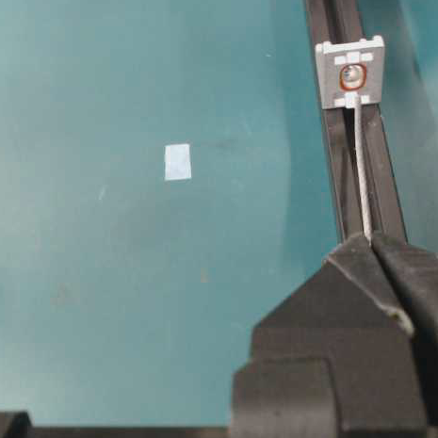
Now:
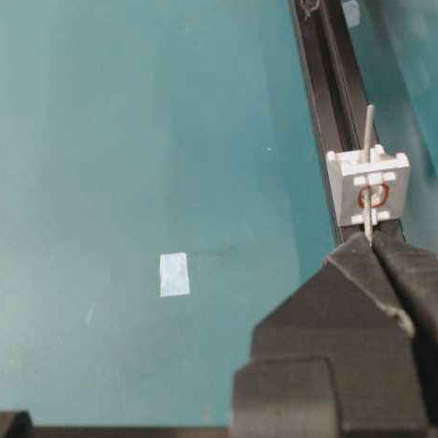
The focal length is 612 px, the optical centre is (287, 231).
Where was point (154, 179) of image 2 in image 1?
[159, 79]
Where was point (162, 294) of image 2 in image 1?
[166, 178]
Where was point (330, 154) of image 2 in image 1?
[318, 46]
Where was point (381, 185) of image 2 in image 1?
[359, 64]
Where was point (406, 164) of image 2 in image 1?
[381, 44]
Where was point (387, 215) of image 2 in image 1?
[367, 99]
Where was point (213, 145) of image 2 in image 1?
[215, 48]
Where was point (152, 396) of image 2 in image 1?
[156, 265]
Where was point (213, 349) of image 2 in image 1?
[211, 227]
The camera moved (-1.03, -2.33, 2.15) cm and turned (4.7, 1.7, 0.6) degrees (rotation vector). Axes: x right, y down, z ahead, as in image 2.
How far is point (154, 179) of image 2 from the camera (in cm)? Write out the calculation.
Match in image 1: (159, 79)
Lens distortion: small
Corrected for the turn = (159, 79) rotated by (-4.7, -1.7, -0.6) degrees = (141, 132)
Parallax in y = 132 - 179 = -47 px
Pixels from centre = 132 - 231 = -99 px
Depth = (focal length * move down - pixels from centre * move ahead) / parallax = (612 * (-2.33) - (-99) * 2.15) / (-47) = (-1425.96 - (-212.85)) / (-47) = -1213.11 / (-47) = 25.8 cm
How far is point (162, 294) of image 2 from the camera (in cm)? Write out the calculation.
Match in image 1: (166, 178)
Lens distortion: small
Corrected for the turn = (166, 178) rotated by (-4.7, -1.7, -0.6) degrees = (147, 230)
Parallax in y = 230 - 294 = -64 px
Pixels from centre = 230 - 231 = -1 px
Depth = (focal length * move down - pixels from centre * move ahead) / parallax = (612 * (-2.33) - (-1) * 2.15) / (-64) = (-1425.96 - (-2.15)) / (-64) = -1423.81 / (-64) = 22.2 cm
